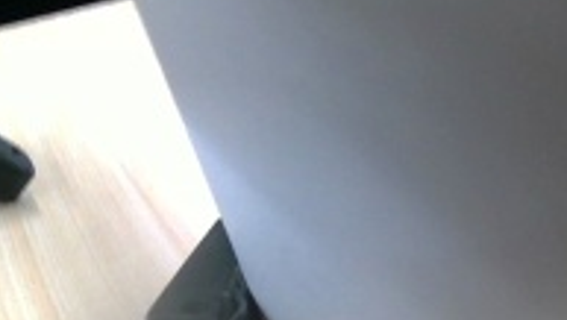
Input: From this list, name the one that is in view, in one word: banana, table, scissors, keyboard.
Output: Table
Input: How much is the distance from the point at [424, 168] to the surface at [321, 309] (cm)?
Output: 2.5
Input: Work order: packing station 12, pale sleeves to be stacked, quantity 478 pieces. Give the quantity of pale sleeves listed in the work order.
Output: The work order lists 478 pieces.
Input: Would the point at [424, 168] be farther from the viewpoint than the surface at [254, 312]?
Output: No.
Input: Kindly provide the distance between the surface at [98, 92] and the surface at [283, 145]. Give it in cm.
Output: 33.6
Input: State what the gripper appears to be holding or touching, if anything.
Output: Possibly a large smooth grey object
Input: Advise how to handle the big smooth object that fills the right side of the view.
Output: Grip it gently and move slowly.
